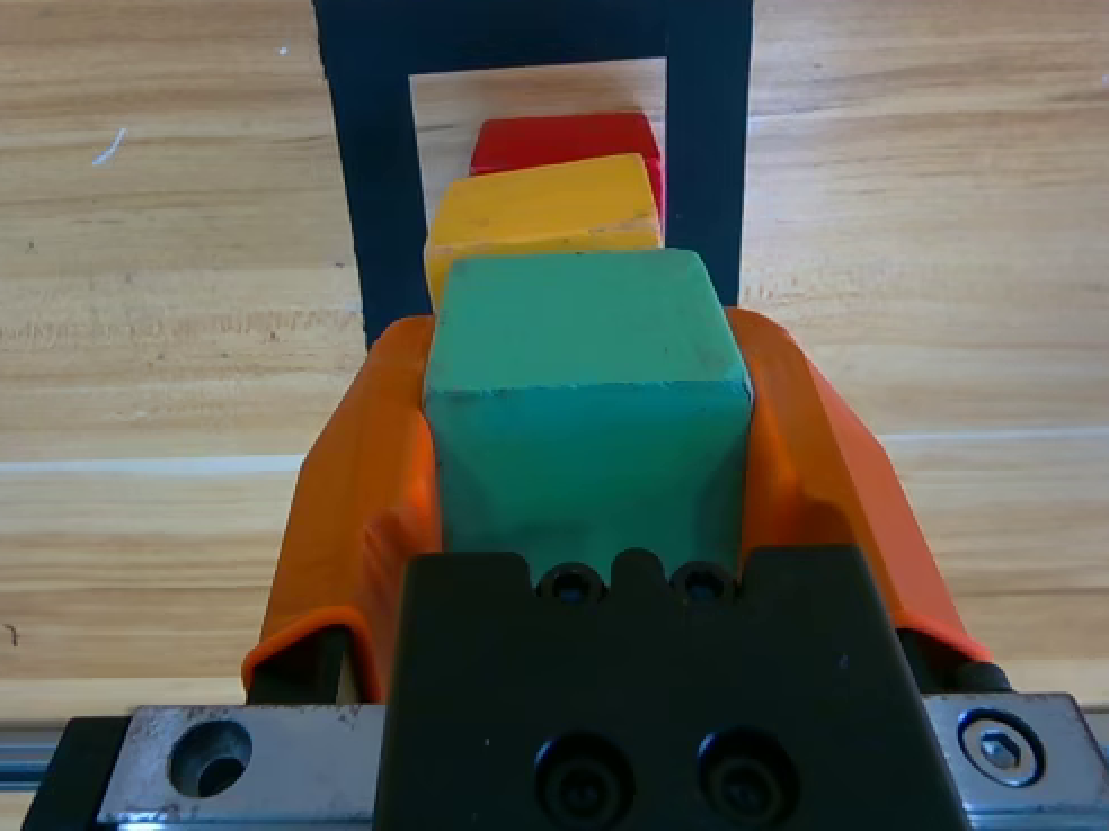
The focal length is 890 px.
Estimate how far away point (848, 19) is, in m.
0.207
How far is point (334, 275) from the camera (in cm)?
24.0
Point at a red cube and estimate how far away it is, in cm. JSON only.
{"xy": [512, 143], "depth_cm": 20.6}
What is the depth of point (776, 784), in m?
0.063
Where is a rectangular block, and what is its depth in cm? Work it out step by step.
Pixel: (582, 206)
Opposite edges: (427, 250), (649, 188)
Apparent size = √((649 - 427)² + (250 - 188)²) = 230 px
True size ≈ 4.0 cm
Depth = focal length · true size / apparent size = 890 · 4.0 / 230 = 15.5 cm
